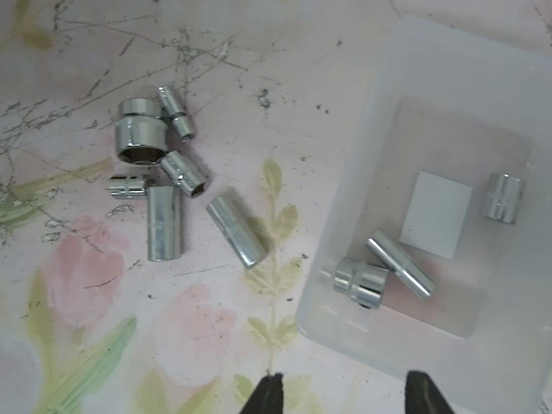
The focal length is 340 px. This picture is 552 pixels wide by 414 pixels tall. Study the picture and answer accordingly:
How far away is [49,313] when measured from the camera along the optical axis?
0.926 feet

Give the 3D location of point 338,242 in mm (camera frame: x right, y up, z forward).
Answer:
(43, -22, 220)

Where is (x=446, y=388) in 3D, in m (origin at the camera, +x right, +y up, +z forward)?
(0.108, -0.107, 0.197)

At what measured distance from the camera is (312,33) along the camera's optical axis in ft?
0.750

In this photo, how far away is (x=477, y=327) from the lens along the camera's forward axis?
0.192 m

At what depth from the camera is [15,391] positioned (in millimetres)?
288

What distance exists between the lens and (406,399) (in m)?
0.088

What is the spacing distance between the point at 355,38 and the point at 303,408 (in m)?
0.233

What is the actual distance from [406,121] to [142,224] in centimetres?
19.6

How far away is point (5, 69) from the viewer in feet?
0.981

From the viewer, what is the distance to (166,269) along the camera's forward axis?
257mm

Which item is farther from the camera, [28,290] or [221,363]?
[28,290]

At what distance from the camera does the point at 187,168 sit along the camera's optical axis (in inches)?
9.38

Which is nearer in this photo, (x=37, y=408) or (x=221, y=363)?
(x=221, y=363)

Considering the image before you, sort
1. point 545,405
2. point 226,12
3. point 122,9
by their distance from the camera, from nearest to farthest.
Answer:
point 545,405
point 226,12
point 122,9

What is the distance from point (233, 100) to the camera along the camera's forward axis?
24.5cm

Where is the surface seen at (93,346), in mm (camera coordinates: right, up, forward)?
(-125, -92, 271)

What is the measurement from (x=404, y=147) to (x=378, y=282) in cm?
8.3

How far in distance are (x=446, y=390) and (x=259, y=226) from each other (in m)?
0.156

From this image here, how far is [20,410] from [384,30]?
1.187 feet

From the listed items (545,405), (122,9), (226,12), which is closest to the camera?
(545,405)

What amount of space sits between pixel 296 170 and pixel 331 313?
0.301ft

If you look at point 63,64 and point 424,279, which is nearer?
point 424,279
